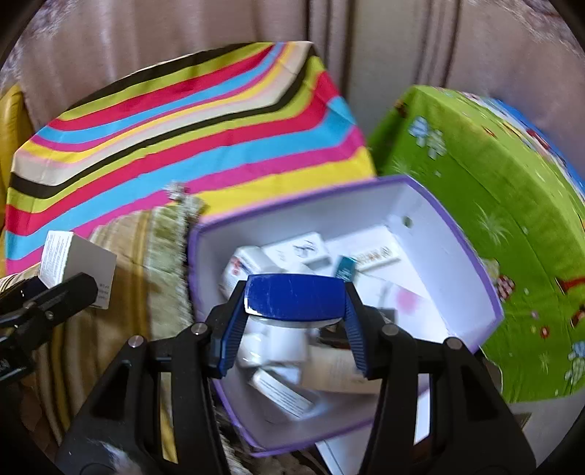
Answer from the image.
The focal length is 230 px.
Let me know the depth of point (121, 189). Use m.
0.292 meters
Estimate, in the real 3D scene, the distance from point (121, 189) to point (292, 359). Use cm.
36.1 centimeters
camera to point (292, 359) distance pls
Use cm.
18.9 centimeters
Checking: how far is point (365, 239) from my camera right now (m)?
0.358 meters
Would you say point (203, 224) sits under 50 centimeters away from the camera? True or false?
true
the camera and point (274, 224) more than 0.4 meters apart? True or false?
false
